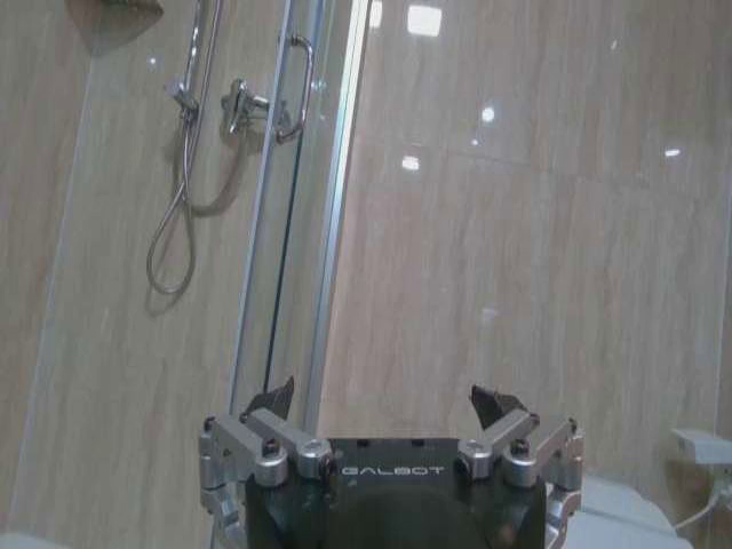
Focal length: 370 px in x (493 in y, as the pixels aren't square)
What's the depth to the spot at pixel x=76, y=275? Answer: 87.5 cm.
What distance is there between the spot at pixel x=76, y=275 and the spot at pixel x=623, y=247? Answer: 127.3 cm.
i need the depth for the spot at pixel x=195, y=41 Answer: 86.0 cm.
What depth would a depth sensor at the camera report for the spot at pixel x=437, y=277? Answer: 84.5 cm.
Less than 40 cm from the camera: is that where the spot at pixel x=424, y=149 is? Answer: No.
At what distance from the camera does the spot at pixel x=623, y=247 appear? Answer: 82.6 cm.
